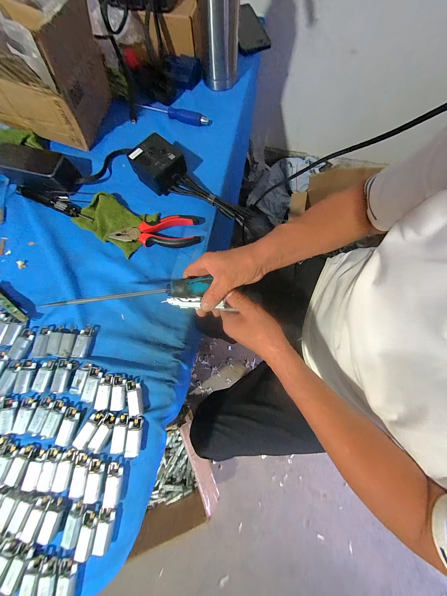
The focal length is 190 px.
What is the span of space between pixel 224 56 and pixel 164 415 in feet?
2.296

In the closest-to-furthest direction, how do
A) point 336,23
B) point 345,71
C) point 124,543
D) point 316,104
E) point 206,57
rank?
point 124,543 < point 206,57 < point 336,23 < point 345,71 < point 316,104

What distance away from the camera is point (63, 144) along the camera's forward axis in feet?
1.304

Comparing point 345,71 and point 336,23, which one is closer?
point 336,23

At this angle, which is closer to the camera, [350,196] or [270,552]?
[350,196]

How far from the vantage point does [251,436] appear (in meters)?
0.393

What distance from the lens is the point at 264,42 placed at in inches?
20.13

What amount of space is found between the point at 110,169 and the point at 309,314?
507 millimetres

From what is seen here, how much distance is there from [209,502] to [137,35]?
49.45 inches

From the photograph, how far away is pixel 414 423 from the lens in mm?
209

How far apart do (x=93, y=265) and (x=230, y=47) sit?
1.736 feet

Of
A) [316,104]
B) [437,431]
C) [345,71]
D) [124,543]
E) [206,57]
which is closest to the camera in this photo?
[437,431]

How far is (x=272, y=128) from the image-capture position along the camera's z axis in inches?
28.68

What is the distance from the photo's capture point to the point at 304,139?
2.522 ft

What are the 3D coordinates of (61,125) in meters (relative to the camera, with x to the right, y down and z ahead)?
(-0.308, -0.327, 0.365)

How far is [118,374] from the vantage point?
29.6 cm

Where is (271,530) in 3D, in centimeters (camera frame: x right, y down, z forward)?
(18.8, 91.5, 75.3)

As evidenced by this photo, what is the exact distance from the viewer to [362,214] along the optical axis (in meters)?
0.309

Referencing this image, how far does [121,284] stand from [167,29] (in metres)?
0.544

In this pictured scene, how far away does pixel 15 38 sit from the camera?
35.5cm

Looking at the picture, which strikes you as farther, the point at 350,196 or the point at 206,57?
the point at 206,57

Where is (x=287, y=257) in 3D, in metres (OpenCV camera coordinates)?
(0.099, -0.062, 0.294)

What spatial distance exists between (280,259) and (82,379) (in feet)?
1.141
